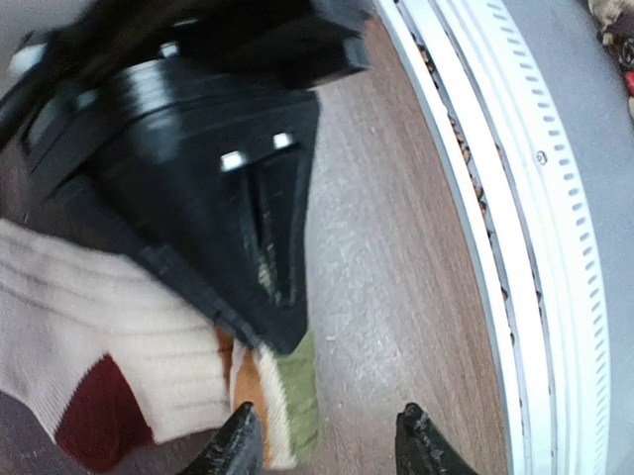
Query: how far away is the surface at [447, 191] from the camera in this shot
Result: 0.163 m
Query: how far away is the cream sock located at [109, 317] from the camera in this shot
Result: 0.111 m
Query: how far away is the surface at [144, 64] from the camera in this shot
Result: 0.046 m
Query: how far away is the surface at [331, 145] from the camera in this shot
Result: 0.147 m
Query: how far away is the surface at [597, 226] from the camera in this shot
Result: 0.200 m
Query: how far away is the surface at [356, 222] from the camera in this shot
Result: 0.147 m
